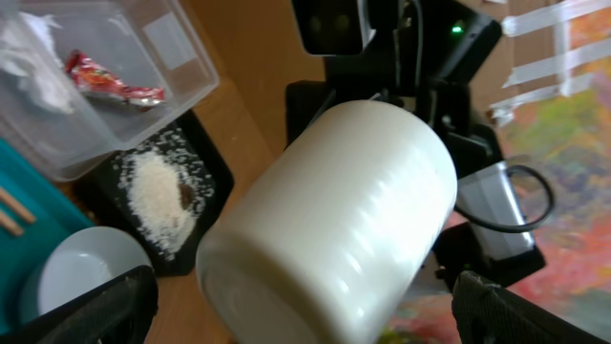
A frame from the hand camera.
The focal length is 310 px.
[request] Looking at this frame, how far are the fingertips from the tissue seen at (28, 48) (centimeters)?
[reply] 37.3 cm.
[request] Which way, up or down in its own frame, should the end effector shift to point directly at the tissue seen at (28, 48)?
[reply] Up.
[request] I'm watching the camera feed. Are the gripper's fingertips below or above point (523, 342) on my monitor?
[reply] Above.
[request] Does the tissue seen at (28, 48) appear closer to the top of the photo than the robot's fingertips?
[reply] Yes.
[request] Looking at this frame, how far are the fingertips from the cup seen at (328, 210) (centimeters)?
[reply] 2.3 cm.
